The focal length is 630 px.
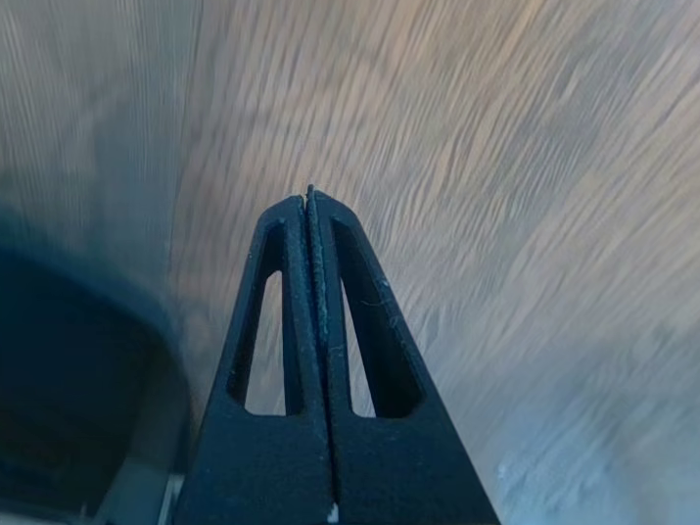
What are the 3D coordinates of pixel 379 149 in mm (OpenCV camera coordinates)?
(17, -71, 405)

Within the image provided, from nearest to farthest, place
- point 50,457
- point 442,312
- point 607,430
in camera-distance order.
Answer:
point 50,457, point 442,312, point 607,430

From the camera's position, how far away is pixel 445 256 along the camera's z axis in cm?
47.0

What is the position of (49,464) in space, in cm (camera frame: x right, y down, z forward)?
(-17.2, 11.6, 34.5)

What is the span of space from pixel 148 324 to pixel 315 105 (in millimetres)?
231

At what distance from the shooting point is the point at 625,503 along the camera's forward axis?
2.372 feet

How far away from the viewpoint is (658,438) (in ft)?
2.070

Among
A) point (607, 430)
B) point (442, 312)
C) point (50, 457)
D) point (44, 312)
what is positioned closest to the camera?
point (50, 457)

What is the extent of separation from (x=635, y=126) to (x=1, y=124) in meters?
0.400

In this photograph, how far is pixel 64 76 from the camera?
0.374m

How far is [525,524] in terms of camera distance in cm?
78.1

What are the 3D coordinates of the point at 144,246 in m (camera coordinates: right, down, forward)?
(-0.162, -0.012, 0.480)

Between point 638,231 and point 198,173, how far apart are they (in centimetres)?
29.4

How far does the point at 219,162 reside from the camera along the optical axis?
1.375 ft

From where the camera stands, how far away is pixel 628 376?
56.7cm

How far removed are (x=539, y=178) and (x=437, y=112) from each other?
0.270 feet

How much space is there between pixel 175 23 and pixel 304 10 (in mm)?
75

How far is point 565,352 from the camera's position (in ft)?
1.789

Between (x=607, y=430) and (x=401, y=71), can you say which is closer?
(x=401, y=71)

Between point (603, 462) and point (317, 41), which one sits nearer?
point (317, 41)

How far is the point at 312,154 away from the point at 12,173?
0.224m

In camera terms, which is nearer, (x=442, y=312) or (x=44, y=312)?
(x=44, y=312)

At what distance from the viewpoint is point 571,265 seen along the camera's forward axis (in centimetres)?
47.2
